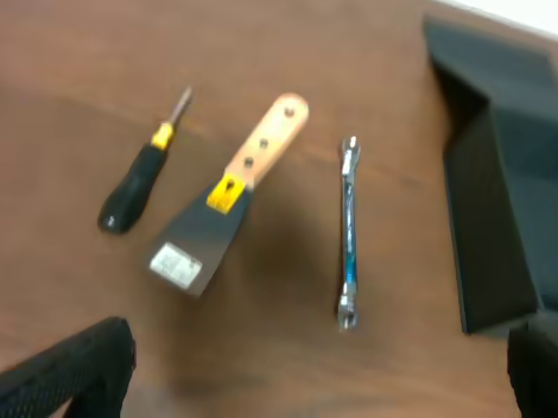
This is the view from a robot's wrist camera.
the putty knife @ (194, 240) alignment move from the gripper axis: 0.091 m to the left and 0.071 m down
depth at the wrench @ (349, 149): 0.358 m
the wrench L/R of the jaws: right
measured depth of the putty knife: 0.274 m
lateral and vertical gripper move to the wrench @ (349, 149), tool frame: 0.025 m to the right and 0.039 m down
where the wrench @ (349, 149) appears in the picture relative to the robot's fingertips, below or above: above
